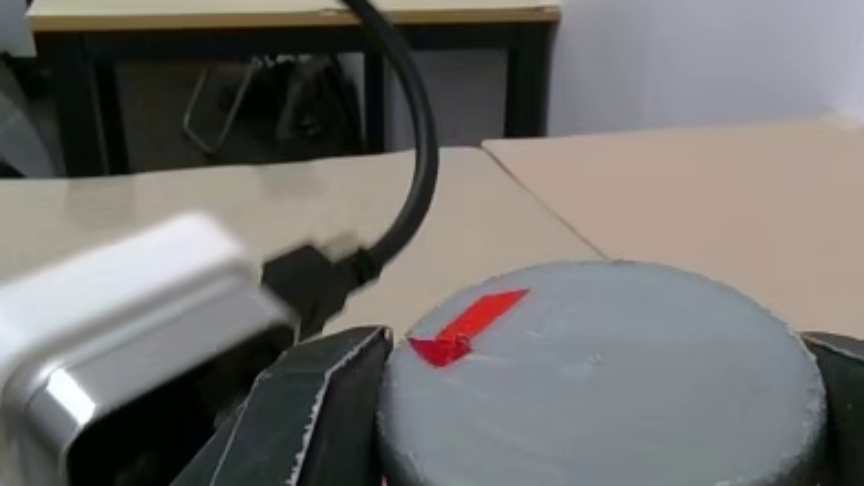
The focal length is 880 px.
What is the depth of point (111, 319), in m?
0.121
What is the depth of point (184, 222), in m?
0.136
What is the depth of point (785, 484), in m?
0.083
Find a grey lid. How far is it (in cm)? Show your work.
Pixel: (615, 445)
Opposite edges: (381, 431), (820, 431)
Apparent size = 820 - 381 = 439 px
Actual size: about 4.4 cm
Distance from the camera = focal length * actual size / apparent size = 880 * 4.4 / 439 = 8.8 cm
